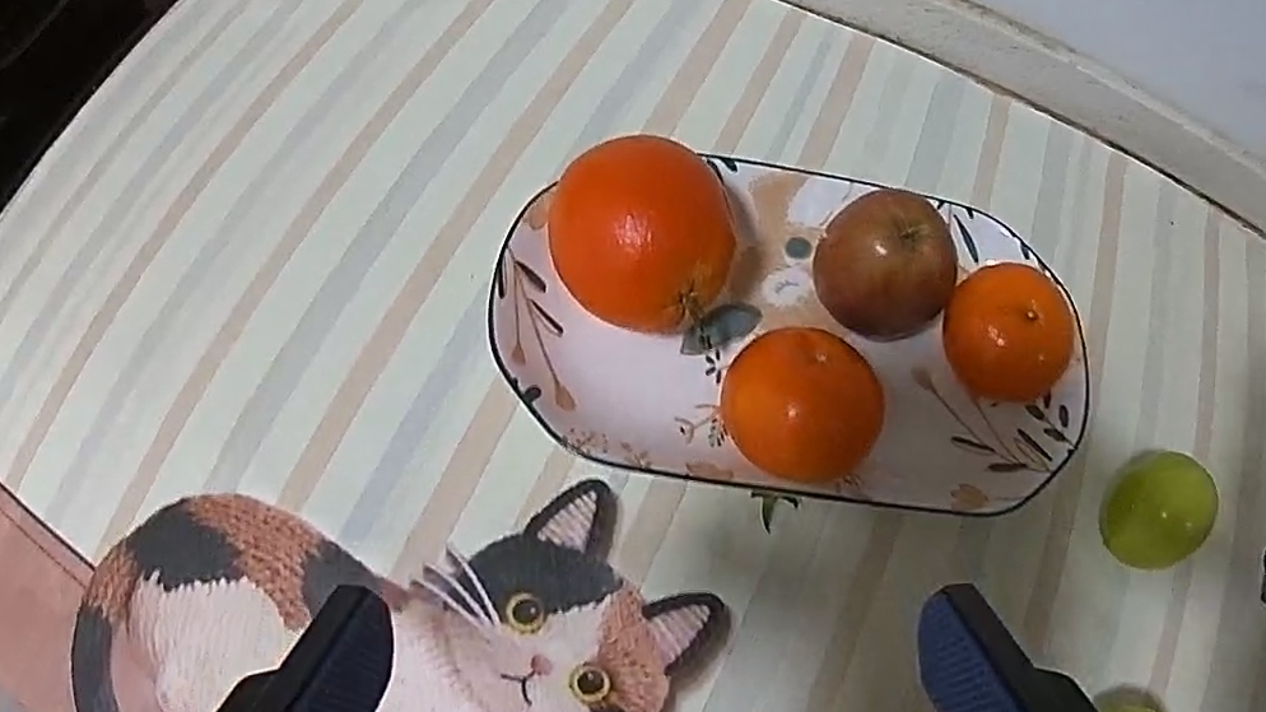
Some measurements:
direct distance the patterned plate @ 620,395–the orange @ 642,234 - 3.0 inches.
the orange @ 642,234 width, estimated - 2.9 inches.
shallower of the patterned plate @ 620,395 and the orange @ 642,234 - The orange.
